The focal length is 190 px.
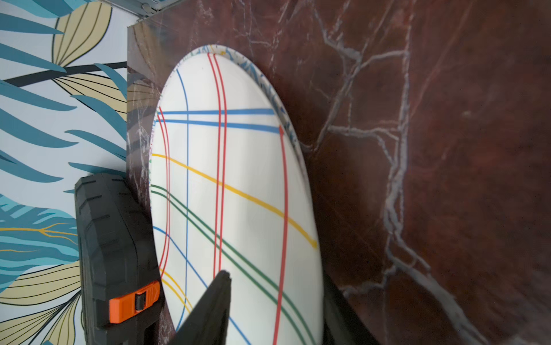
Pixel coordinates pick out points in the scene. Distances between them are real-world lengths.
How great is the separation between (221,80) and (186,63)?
5.3cm

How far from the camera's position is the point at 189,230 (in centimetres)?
19.2

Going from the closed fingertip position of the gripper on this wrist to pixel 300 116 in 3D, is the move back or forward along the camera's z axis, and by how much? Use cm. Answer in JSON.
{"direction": "forward", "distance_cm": 1.9}

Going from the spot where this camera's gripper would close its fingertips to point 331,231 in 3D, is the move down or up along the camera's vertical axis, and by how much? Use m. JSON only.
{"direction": "up", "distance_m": 0.019}

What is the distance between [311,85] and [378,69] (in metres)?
0.034

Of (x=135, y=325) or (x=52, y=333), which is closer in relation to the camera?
(x=135, y=325)

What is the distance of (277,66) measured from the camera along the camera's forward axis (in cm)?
12.4

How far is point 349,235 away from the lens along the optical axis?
9.8 cm

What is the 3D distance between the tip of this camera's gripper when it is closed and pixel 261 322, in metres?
0.042

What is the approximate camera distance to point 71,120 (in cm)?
36.0

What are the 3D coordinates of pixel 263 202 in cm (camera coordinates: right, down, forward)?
(-0.4, 1.7, 11.1)

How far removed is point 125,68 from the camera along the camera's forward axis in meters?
0.391

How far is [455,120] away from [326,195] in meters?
0.059

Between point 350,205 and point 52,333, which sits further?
point 52,333

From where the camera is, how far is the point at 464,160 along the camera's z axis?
0.228ft

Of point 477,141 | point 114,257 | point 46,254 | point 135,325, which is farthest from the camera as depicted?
point 46,254

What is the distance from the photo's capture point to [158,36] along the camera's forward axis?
25.4 cm

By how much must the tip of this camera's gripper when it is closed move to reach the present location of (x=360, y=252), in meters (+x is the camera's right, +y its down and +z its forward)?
(0.044, -0.012, 0.000)

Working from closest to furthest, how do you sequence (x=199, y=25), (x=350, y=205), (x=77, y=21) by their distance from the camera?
(x=350, y=205) → (x=199, y=25) → (x=77, y=21)

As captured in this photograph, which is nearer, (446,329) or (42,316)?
(446,329)

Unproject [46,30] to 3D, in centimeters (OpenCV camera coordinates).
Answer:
(-36.0, -20.8, 30.9)

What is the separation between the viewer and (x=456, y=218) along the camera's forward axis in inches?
2.82

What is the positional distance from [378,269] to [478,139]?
0.203 ft

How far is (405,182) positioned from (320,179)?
39 mm

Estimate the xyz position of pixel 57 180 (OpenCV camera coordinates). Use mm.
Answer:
(-411, 20, 372)

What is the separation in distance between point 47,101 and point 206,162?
0.390 m

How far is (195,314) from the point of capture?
2.62 inches
